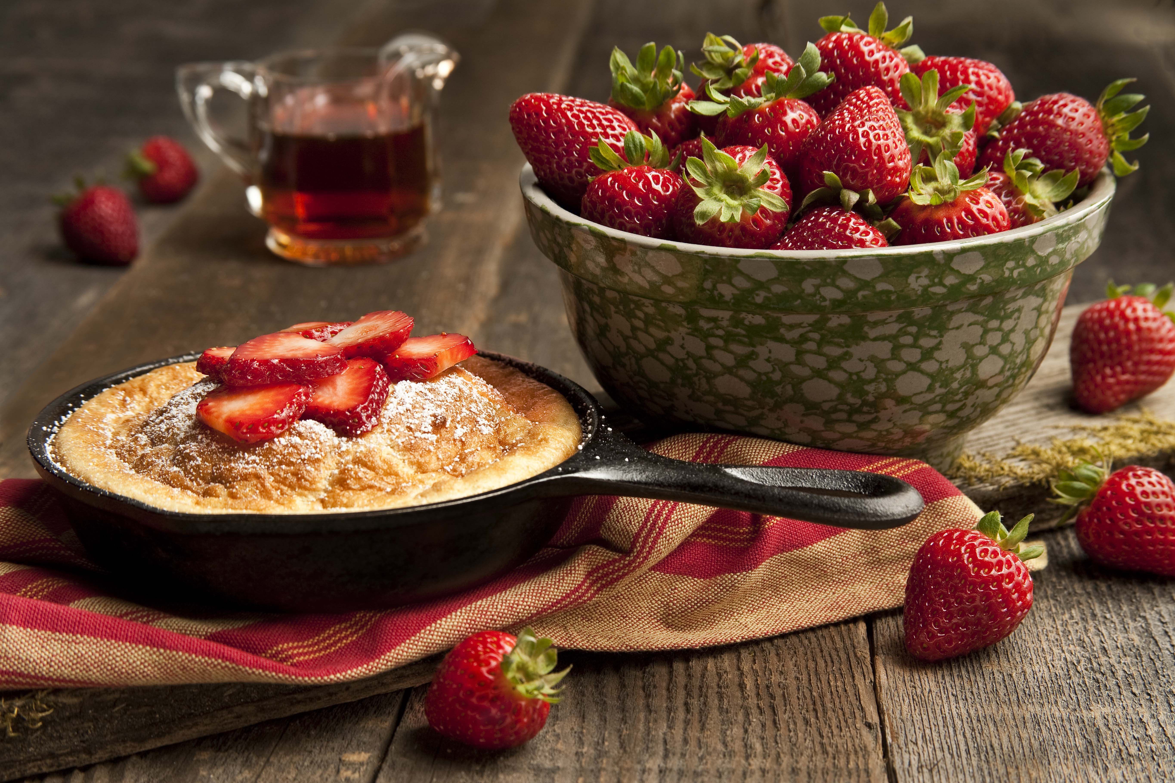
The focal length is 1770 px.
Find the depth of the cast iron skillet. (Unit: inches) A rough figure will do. 19 in.
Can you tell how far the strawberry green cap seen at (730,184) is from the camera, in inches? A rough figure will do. 21 in.
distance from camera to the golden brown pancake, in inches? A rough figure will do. 20 in.
